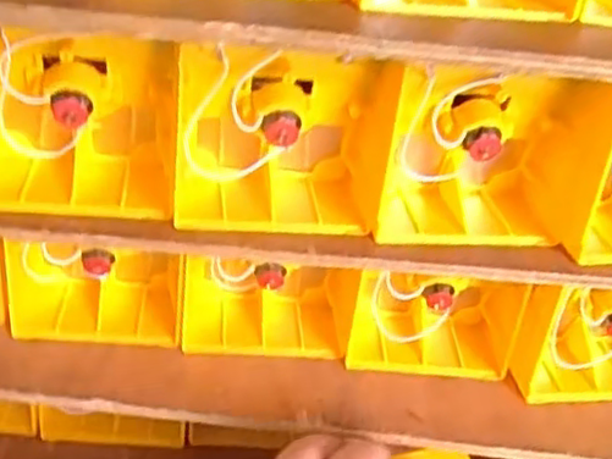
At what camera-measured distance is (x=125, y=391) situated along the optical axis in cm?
37.6

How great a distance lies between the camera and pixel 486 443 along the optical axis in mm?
379

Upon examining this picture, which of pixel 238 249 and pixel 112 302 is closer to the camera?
pixel 238 249

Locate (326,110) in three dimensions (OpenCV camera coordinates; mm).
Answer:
(8, -48, 329)

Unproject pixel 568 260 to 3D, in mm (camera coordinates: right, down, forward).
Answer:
(109, 13, 339)

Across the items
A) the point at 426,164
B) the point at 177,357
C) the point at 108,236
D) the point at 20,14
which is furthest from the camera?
the point at 177,357

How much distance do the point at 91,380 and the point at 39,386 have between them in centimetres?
2.3

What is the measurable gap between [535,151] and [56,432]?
307 mm

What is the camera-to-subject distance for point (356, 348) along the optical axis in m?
0.411

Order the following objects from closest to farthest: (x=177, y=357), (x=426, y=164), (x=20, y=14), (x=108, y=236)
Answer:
1. (x=20, y=14)
2. (x=108, y=236)
3. (x=426, y=164)
4. (x=177, y=357)

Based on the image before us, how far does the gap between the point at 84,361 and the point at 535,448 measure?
0.216 metres

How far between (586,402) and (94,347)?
246 millimetres

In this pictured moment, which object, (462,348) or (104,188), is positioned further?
(462,348)

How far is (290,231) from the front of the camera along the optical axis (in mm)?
331

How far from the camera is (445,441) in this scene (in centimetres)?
37.4

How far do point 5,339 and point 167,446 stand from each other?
0.123 meters

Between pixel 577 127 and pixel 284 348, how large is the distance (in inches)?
6.99

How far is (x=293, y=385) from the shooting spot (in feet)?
1.291

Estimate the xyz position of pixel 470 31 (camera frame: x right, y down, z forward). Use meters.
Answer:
(0.059, -0.071, 0.290)

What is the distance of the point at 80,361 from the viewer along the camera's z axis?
389 millimetres

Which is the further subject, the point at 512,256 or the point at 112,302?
the point at 112,302

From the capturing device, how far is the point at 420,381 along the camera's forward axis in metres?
0.403

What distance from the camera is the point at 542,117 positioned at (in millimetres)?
339
